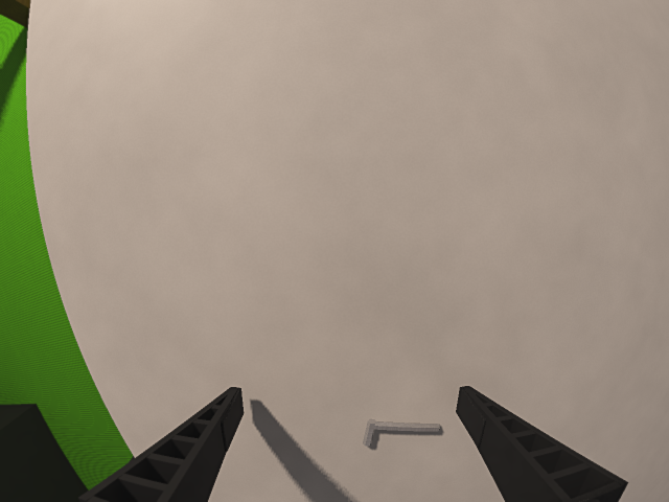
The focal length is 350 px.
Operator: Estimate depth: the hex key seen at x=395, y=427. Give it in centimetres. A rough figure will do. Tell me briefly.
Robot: The z-distance from the camera to the hex key seen at x=395, y=427 is 16 cm.
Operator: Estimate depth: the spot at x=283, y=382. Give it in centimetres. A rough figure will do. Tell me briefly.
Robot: The z-distance from the camera to the spot at x=283, y=382 is 16 cm.
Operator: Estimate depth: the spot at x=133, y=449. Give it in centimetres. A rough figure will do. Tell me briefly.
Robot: The z-distance from the camera to the spot at x=133, y=449 is 16 cm.
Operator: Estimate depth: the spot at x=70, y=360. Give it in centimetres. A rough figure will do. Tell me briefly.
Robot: The z-distance from the camera to the spot at x=70, y=360 is 89 cm.
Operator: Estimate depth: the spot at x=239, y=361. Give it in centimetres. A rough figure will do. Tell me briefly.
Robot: The z-distance from the camera to the spot at x=239, y=361 is 15 cm.
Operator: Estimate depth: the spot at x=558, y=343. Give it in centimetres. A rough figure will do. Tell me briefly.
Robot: The z-distance from the camera to the spot at x=558, y=343 is 15 cm.
